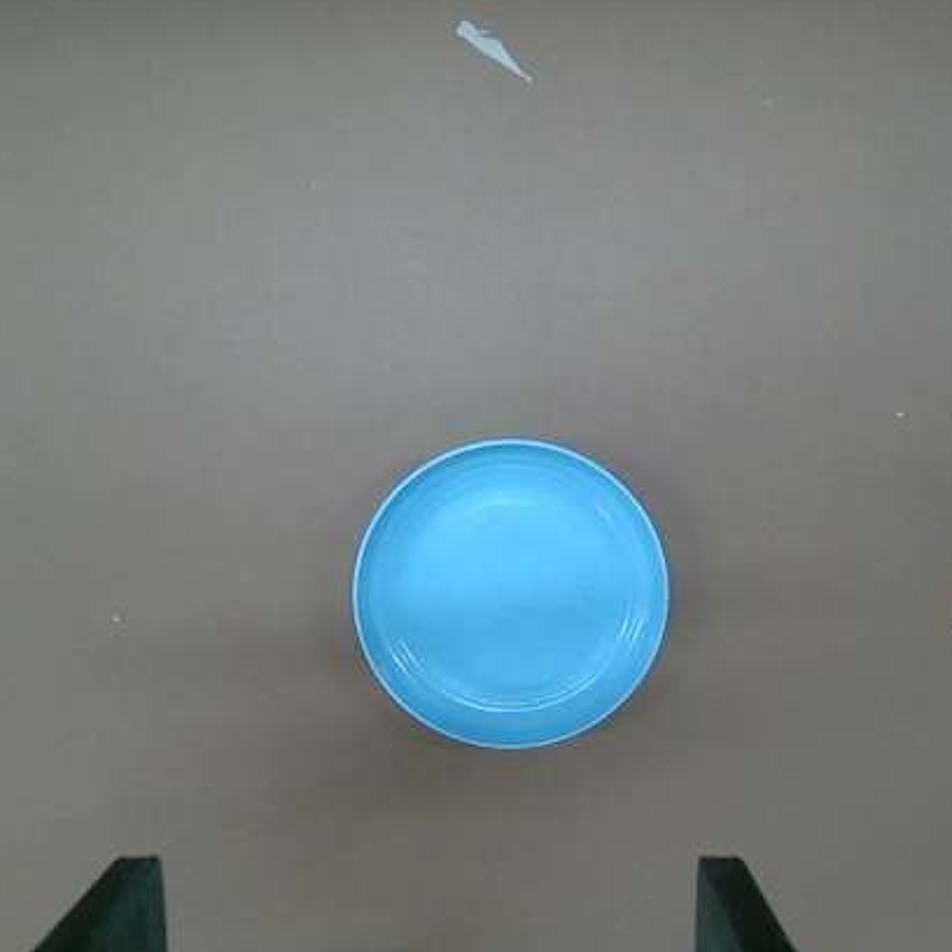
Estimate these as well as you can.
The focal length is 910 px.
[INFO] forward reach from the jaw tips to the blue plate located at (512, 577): 16.5 in.
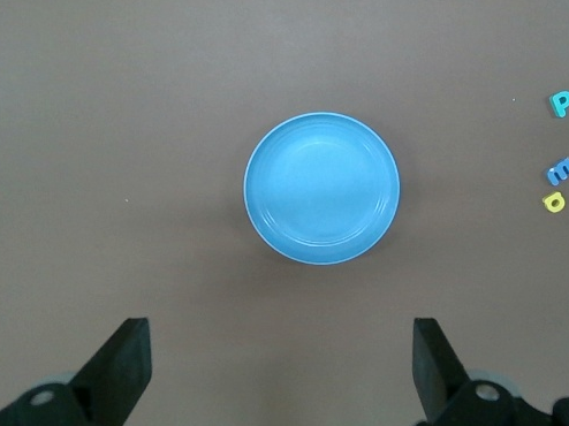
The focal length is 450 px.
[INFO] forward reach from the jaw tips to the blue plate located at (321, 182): 16.5 in.
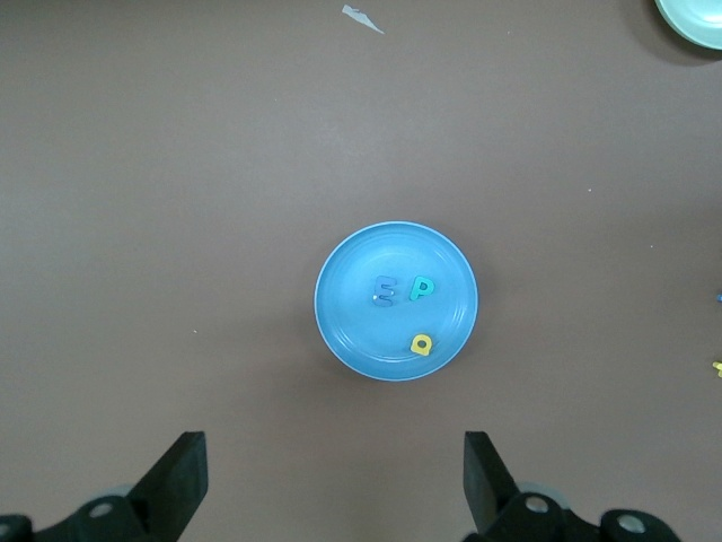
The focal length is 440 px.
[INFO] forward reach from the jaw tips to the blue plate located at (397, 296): 15.0 in.
